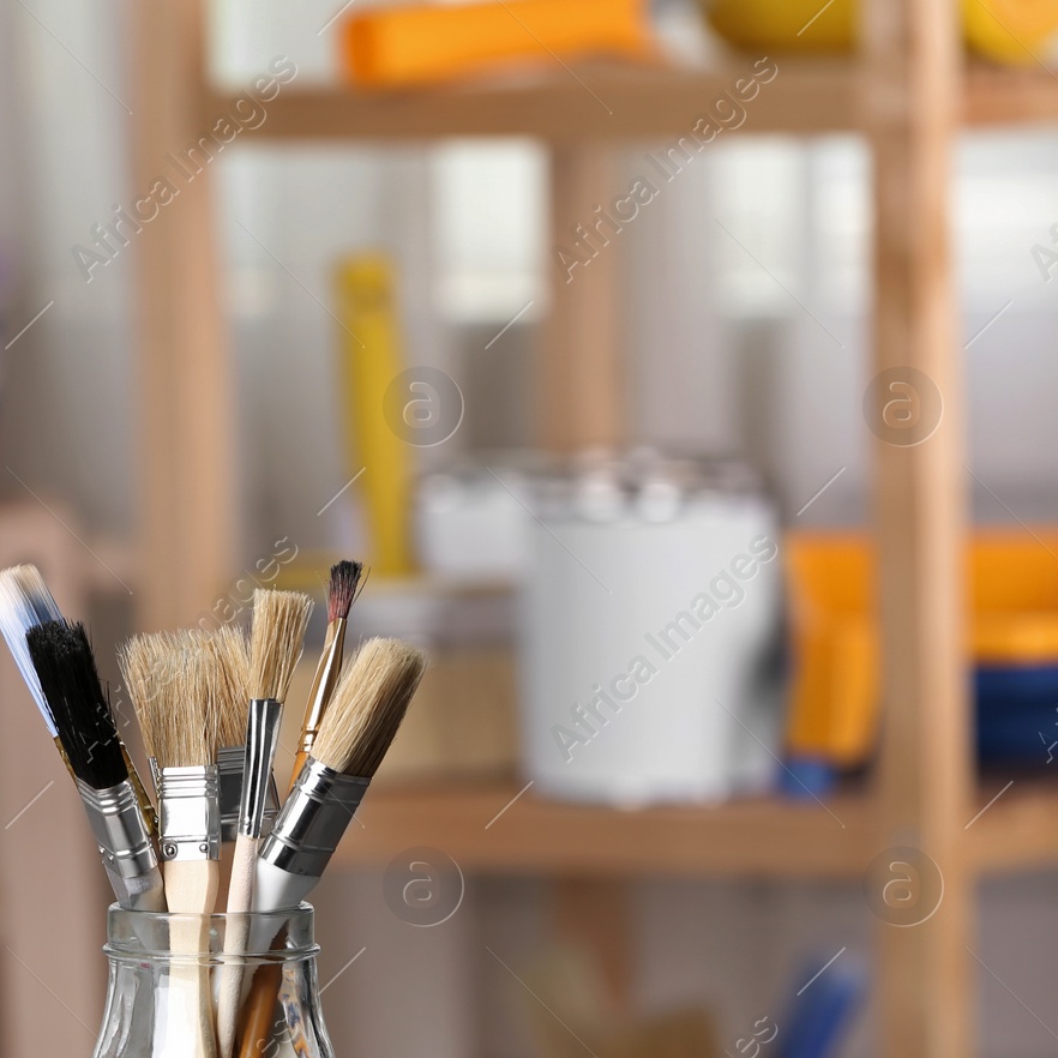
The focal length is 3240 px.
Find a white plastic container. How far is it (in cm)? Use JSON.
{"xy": [650, 636], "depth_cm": 175.3}
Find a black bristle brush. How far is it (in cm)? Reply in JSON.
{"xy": [97, 759], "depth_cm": 111.5}
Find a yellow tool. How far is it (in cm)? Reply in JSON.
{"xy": [380, 406], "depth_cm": 199.1}
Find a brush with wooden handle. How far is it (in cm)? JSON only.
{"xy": [190, 897], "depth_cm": 111.0}
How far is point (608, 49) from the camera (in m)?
1.834
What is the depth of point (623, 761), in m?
1.777
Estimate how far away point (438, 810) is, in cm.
182.7
